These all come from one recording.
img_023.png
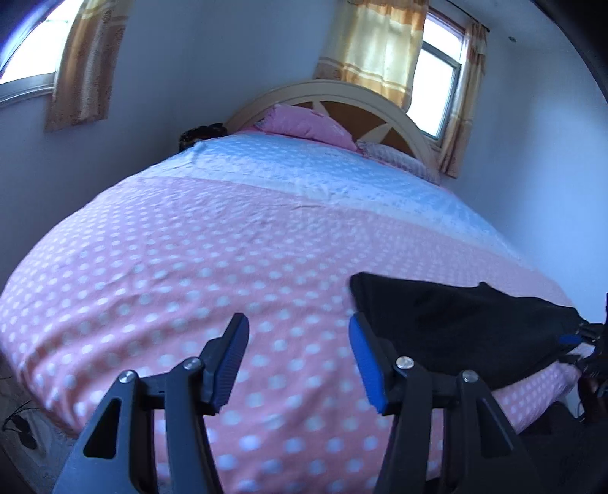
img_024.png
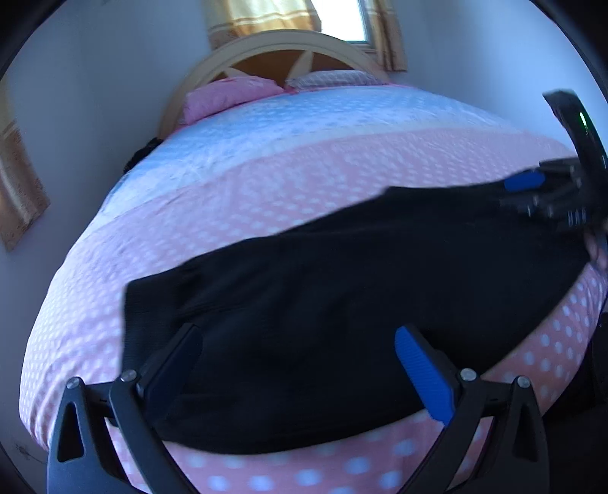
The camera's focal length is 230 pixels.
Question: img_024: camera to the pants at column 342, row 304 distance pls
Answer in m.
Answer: 0.132

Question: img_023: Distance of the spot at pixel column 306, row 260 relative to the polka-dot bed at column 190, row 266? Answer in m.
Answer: 0.120

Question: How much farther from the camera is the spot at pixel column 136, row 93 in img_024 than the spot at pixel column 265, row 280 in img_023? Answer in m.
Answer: 0.932

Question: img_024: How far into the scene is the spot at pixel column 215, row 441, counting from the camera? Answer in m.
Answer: 0.084

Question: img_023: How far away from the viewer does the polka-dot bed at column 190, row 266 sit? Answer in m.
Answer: 0.195

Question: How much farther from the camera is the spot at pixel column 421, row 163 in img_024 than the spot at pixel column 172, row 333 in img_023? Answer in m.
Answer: 0.121

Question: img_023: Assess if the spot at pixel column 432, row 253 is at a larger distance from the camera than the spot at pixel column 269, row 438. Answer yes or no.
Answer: yes

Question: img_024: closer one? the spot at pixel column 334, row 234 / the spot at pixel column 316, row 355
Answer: spot at pixel column 316, row 355

